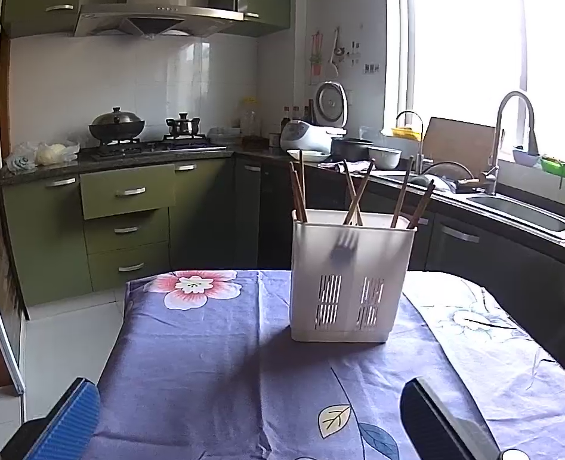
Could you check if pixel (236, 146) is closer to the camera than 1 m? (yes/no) No.
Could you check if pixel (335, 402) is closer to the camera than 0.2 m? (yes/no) No.
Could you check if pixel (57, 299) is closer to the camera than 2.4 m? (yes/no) Yes.
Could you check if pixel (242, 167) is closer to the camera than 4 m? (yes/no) Yes.
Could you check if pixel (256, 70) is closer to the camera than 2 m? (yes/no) No.
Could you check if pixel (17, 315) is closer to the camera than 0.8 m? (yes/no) No.
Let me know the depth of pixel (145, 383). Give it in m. Approx. 0.36 m.
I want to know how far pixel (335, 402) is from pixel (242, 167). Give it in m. Approx. 1.79 m.
